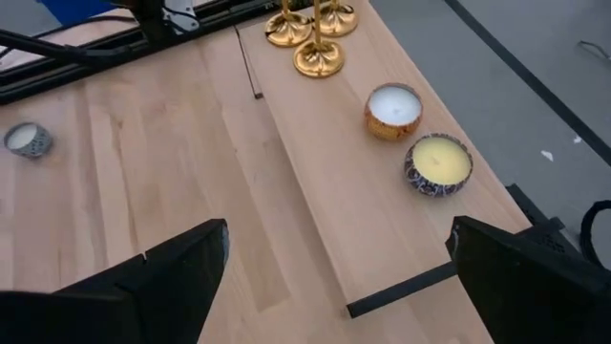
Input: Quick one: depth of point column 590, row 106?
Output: 59.1 inches.
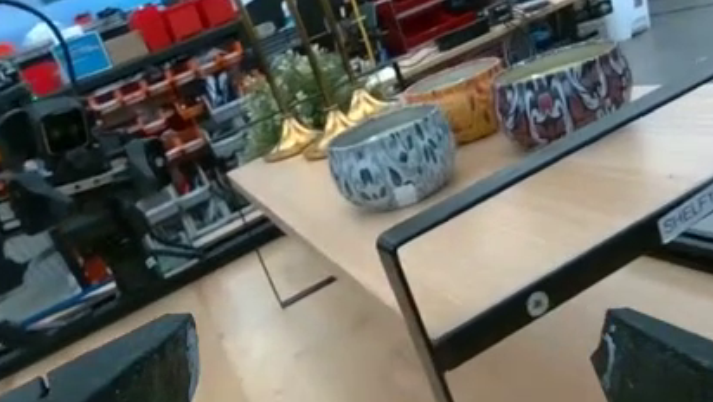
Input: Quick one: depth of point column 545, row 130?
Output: 10.0 inches.
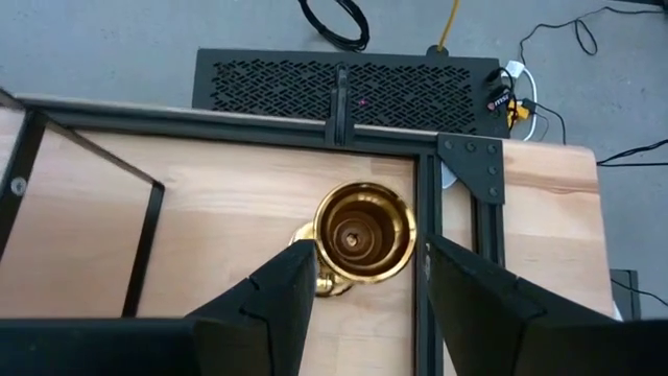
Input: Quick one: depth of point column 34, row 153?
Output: 6.3 inches.
